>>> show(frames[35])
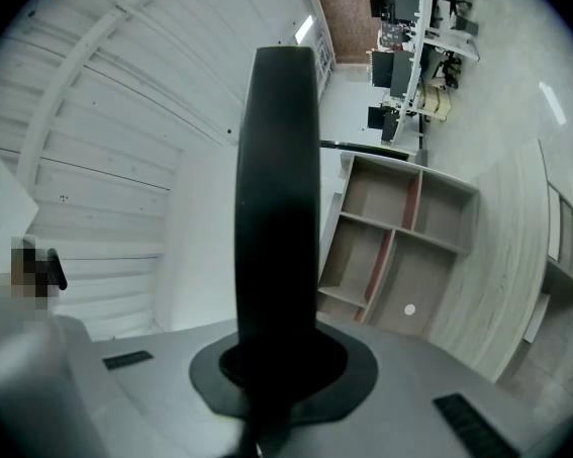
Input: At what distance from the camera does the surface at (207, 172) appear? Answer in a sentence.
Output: The surface at (207, 172) sits about 106.5 cm away.
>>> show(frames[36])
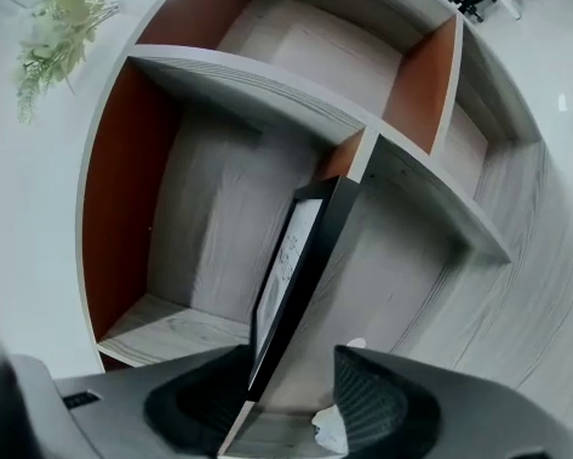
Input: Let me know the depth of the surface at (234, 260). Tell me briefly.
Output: Somewhere near 26.8 cm.
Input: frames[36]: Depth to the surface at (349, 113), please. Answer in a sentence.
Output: It's 11.9 cm away.
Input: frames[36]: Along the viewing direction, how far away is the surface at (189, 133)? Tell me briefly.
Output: Looks like 22.8 cm.
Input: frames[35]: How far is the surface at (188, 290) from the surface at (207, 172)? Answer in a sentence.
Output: They're about 93.4 cm apart.
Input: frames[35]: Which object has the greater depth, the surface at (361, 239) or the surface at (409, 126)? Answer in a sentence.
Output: The surface at (409, 126) is more distant.
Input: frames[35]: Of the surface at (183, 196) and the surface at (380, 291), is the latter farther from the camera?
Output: nope
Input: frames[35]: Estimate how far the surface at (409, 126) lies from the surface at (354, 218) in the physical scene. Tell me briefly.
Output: Approximately 374.3 cm.
